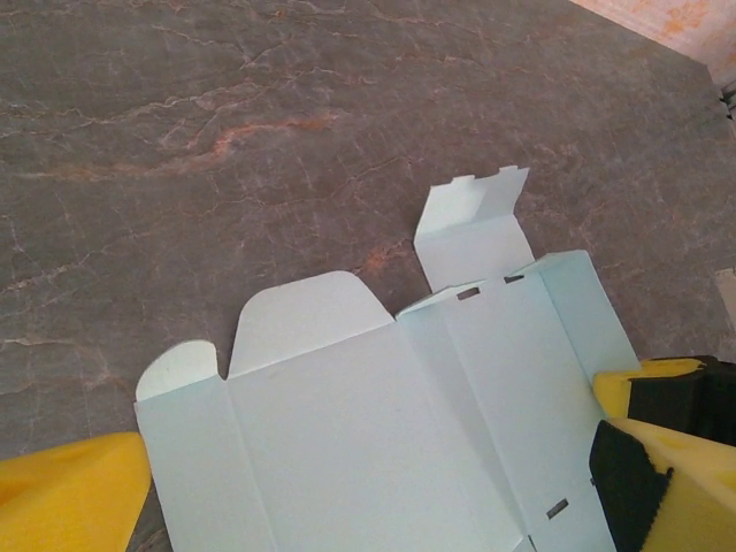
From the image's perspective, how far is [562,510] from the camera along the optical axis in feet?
0.93

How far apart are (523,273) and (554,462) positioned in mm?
130

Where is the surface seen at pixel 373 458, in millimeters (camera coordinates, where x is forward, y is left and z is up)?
(239, -6, -96)

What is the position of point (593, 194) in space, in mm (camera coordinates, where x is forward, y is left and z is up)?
(408, -210, 74)

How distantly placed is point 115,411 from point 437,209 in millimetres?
213

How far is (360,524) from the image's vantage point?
22.6 centimetres

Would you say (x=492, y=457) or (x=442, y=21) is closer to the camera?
(x=492, y=457)

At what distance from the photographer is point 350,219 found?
11.14 inches

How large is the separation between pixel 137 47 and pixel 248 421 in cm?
21.8

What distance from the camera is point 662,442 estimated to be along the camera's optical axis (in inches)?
2.99

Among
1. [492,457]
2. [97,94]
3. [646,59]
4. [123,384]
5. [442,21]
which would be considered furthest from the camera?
[646,59]

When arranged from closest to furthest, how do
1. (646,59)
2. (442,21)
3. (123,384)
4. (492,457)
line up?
1. (123,384)
2. (492,457)
3. (442,21)
4. (646,59)

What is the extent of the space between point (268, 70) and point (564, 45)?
34.4 cm

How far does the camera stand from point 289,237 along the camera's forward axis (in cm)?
26.1

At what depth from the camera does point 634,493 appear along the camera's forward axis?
7.8 centimetres

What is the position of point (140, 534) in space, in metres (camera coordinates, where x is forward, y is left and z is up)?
(0.187, 0.093, -0.107)

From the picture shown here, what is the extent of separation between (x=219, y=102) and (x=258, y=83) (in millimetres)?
32

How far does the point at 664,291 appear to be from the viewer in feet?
1.34

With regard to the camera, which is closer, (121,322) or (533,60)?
(121,322)

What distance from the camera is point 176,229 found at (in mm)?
234

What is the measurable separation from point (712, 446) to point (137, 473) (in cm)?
10.4

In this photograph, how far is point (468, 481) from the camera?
260 mm

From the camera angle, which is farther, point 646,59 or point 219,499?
point 646,59
